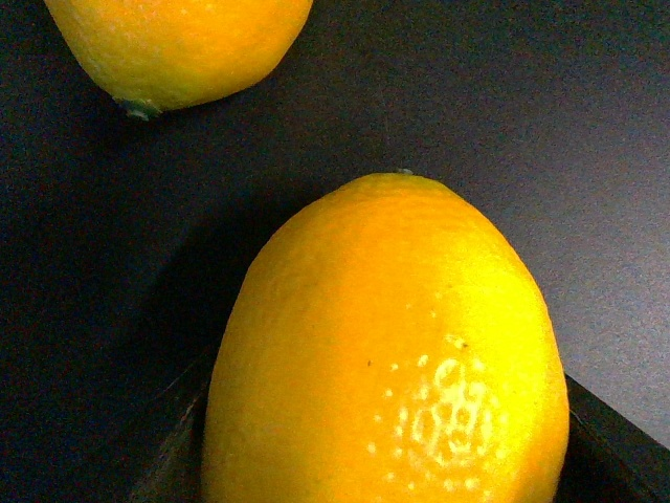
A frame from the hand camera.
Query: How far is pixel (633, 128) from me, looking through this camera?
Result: 11.5 cm
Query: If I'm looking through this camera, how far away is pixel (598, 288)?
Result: 11.2 cm
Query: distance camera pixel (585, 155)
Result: 11.5 cm
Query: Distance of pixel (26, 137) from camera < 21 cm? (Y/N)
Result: Y
